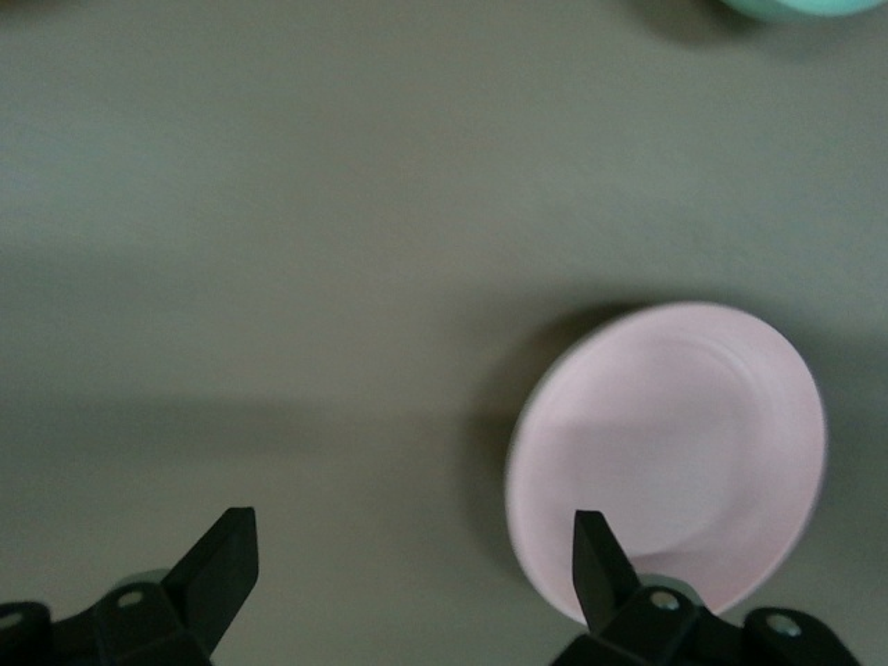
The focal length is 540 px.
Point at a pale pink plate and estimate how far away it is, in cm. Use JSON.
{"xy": [676, 423], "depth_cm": 30.9}
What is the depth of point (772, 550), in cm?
30.2
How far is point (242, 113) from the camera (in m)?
0.269
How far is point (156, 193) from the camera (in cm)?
27.0
